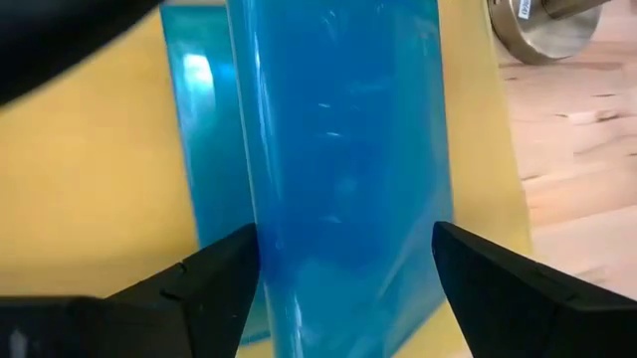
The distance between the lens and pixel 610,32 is 29.5 centimeters.
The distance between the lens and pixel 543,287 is 6.2 centimeters.
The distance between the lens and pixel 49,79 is 15.7 centimeters.
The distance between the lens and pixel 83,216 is 15.8 centimeters.
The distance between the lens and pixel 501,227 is 23.8 centimeters.
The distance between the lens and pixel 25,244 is 15.0 centimeters.
